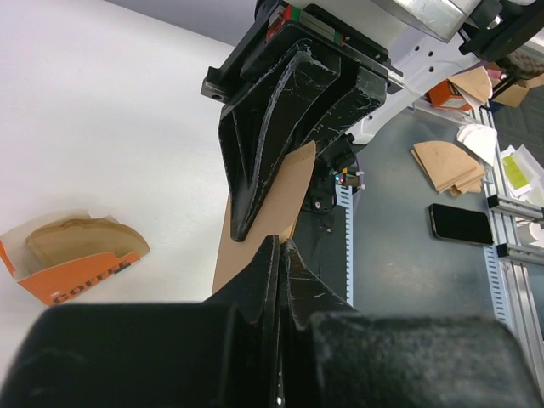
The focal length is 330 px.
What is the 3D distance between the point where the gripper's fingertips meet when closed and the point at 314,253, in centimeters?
46.0

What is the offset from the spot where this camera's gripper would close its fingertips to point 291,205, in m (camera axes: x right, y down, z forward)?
(0.007, -0.019, 0.010)

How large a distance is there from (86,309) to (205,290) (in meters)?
0.51

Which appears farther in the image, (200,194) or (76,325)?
(200,194)

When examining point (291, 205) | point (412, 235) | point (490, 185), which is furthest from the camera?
point (490, 185)

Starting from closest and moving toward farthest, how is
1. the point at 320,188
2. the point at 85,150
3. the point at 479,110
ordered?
the point at 85,150 < the point at 320,188 < the point at 479,110

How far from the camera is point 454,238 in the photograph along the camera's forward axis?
71.5 centimetres

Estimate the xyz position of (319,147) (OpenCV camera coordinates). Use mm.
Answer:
(24, -32, 187)

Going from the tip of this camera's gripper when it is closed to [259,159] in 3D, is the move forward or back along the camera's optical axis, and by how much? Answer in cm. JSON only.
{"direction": "forward", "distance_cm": 3.2}

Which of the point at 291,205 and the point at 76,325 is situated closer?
the point at 76,325

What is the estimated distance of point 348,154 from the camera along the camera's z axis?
1.789 feet

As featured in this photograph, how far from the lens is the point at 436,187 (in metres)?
0.76

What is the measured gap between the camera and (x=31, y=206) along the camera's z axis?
476mm

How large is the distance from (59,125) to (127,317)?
619 millimetres

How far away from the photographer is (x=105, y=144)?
54.8 cm

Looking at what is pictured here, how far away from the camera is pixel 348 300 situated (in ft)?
1.93

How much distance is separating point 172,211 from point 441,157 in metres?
0.61

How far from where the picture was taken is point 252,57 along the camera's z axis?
16.6 cm

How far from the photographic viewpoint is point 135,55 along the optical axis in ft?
2.07

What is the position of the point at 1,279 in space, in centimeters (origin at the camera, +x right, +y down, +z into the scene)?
(-36.3, 9.8, 43.3)

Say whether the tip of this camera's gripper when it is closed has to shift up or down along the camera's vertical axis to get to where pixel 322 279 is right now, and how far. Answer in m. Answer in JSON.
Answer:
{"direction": "down", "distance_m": 0.112}

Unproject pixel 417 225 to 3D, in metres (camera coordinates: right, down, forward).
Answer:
(0.302, 0.045, 0.707)

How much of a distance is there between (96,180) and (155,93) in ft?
0.67

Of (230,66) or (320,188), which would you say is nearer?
(230,66)

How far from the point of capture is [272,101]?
0.16 m

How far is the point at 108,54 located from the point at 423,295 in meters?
0.76

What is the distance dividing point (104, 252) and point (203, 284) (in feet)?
0.51
